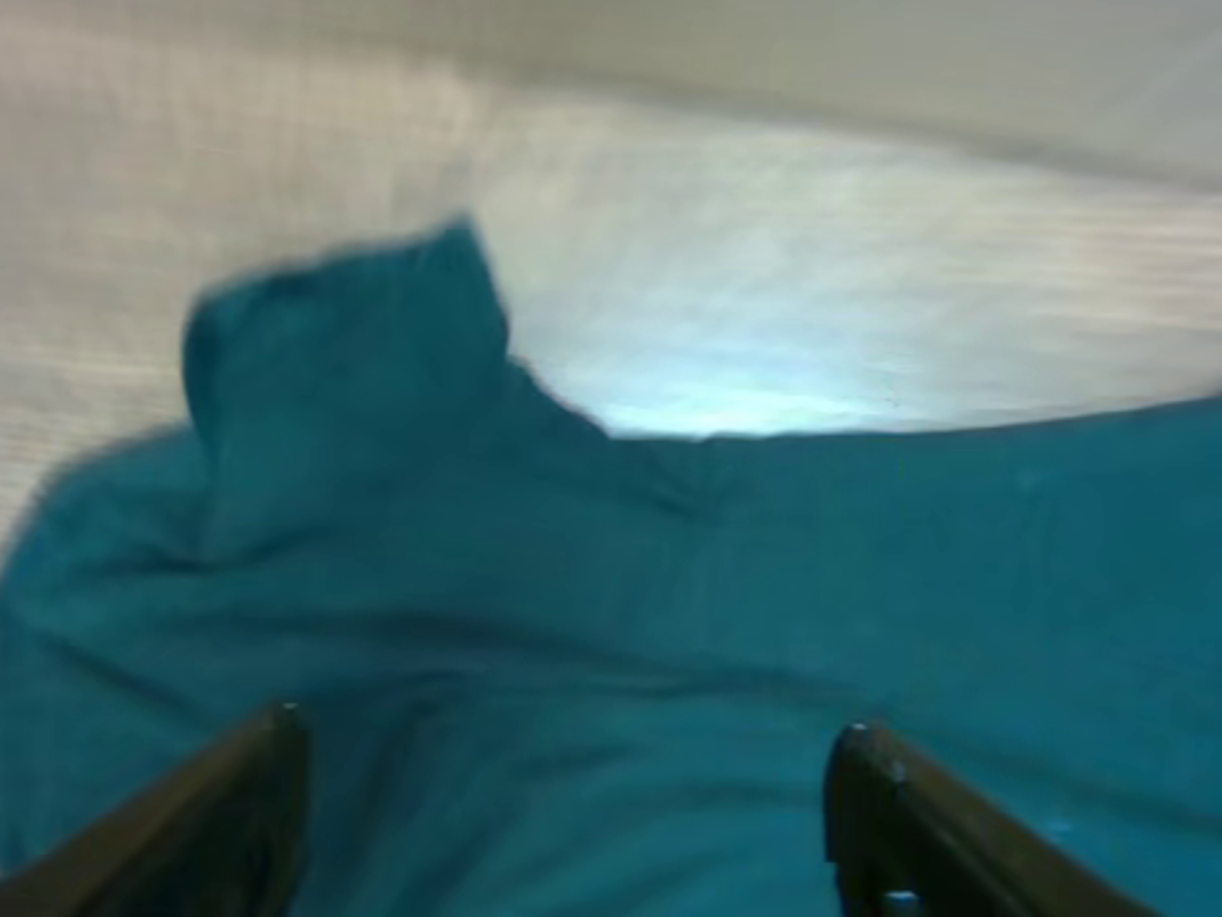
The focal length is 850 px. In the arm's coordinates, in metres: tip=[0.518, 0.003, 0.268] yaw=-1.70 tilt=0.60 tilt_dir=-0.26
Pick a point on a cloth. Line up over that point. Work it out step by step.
Cloth: at (579, 621)
Where the gripper would land: (512, 612)
Gap right in the image ≈ 0.030 m
Gap up in the image ≈ -0.003 m
Image right, in the arm's axes = (cos(yaw), sin(yaw)) = (cos(-1.70), sin(-1.70)) = (-0.129, -0.992)
Image up, in the arm's axes = (-sin(yaw), cos(yaw)) = (0.992, -0.129)
Move = gap right · image right + gap up · image up = 0.030 · (-0.129, -0.992) + (-0.003) · (0.992, -0.129) = (-0.007, -0.029) m
New position = tip + move = (0.518, 0.003) + (-0.007, -0.029) = (0.511, -0.026) m
Length of the move = √((-0.007)² + (-0.029)²) = 0.030 m
Lined up before the move (within 0.02 m)? 0.030 ≥ 0.02, so no
